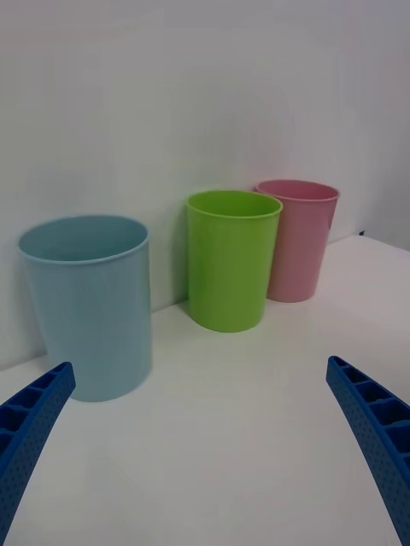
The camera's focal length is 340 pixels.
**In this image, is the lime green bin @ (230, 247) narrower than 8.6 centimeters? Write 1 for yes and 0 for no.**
0

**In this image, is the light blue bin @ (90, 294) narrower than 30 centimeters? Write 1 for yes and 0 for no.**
1

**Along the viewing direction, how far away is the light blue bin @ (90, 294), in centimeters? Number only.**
38.5

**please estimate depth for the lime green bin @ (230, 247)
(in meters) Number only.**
0.533

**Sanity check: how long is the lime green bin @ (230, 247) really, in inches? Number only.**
10.4

